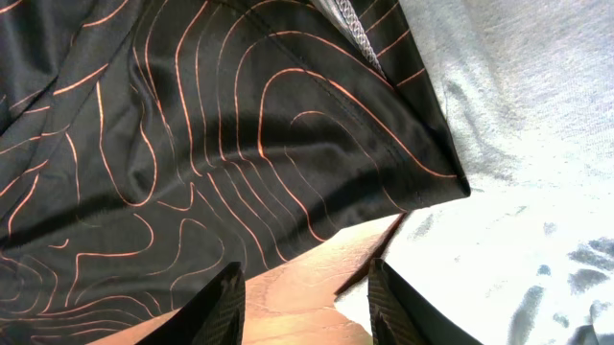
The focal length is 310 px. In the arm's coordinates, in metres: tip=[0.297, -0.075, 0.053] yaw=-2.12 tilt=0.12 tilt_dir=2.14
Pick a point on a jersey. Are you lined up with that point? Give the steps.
Jersey: pixel (192, 144)
Going straight down, the gripper lands at: (312, 172)
Gap right in the image ~ -0.057 m
Gap up in the image ~ 0.014 m
Image right, in the arm's axes = (cos(yaw), sin(yaw)) = (cos(-2.12), sin(-2.12)) = (-0.522, -0.853)
Image up, in the arm's axes = (-sin(yaw), cos(yaw)) = (0.853, -0.522)
Move = gap right * image right + gap up * image up = -0.057 * (-0.522, -0.853) + 0.014 * (0.853, -0.522) = (0.042, 0.041) m
Goal = tip + move = (0.297, -0.075) + (0.042, 0.041) = (0.339, -0.034) m
Length of the move = sqrt(0.042**2 + 0.041**2) = 0.059 m
Lined up (within 0.02 m)? 0.059 >= 0.02, so no
